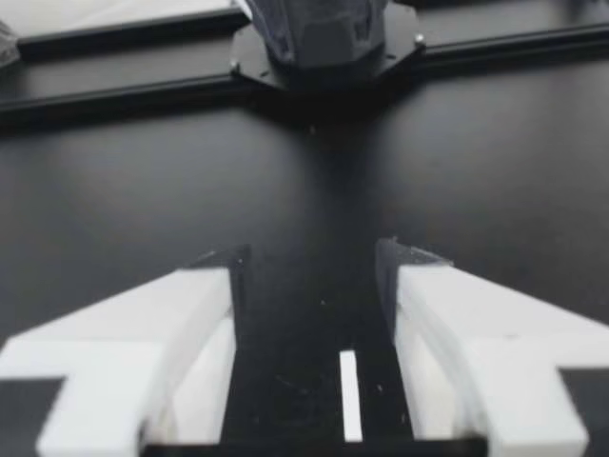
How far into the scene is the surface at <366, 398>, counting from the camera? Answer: It's roughly 13.7 inches from the lens.
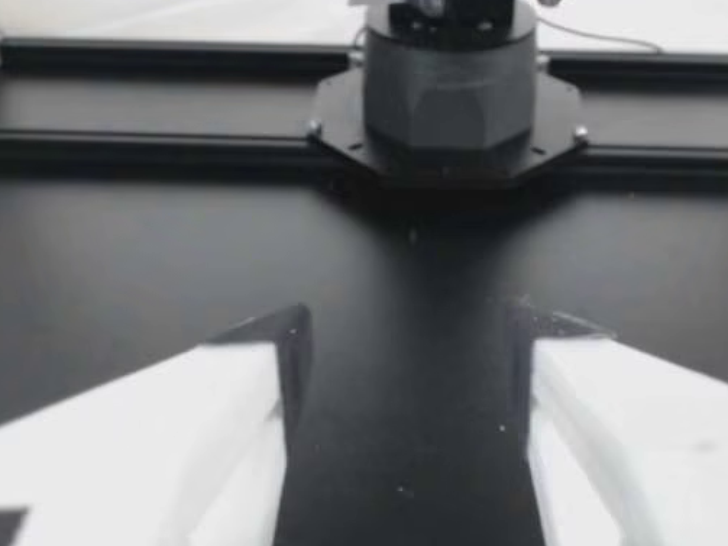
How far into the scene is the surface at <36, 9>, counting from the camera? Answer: It's roughly 34.0 inches from the lens.
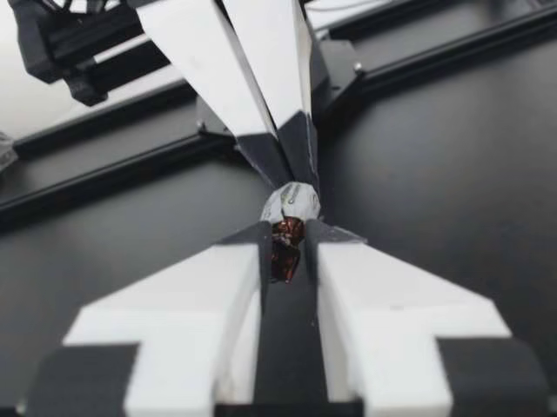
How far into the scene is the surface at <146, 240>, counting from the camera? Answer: It's roughly 21.2 inches from the lens.
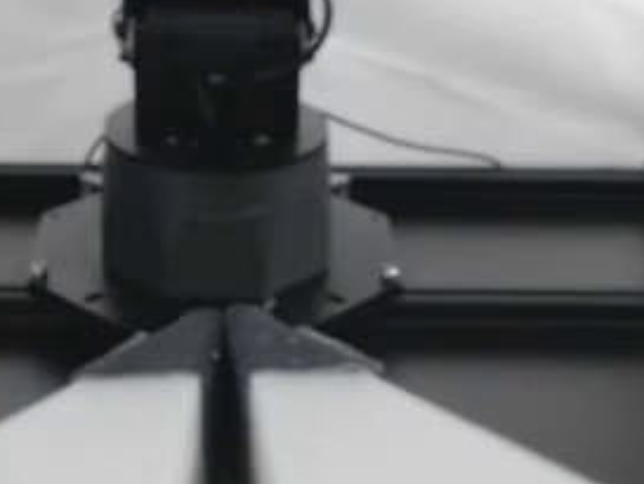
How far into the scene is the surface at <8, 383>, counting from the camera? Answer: It's roughly 29.1 inches from the lens.
